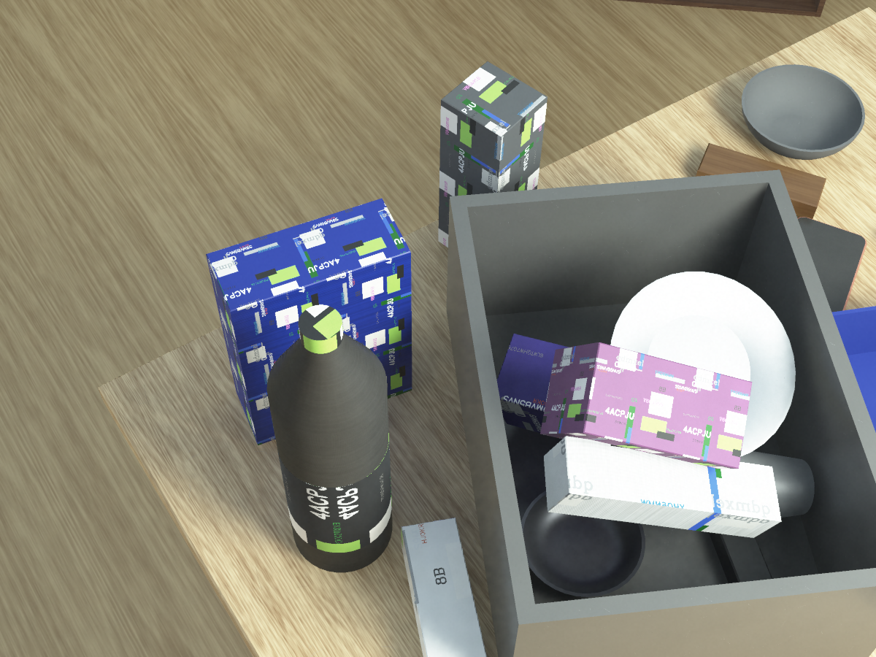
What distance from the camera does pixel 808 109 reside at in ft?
4.642

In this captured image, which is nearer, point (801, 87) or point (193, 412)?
point (193, 412)

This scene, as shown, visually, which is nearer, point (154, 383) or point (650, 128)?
point (154, 383)

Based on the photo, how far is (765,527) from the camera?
3.285ft

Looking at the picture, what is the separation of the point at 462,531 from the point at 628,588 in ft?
0.497

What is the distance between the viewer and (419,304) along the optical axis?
126.1 centimetres

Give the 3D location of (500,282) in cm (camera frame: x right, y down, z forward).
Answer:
(6.0, -4.4, 120.8)

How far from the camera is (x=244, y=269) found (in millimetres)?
1016

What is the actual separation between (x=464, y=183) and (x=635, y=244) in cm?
17.1

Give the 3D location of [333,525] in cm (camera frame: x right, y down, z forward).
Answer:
(-8.4, 15.8, 101.9)

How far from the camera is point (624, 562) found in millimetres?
1089

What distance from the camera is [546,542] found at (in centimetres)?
110.4

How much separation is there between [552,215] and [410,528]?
0.304 meters

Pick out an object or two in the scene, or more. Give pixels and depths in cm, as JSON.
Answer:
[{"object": "box", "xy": [658, 489], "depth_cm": 96.2}]

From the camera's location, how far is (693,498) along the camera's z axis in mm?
970

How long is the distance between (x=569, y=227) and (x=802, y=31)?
1858 millimetres

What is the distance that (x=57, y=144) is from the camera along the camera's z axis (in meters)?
2.564

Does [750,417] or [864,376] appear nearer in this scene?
[750,417]
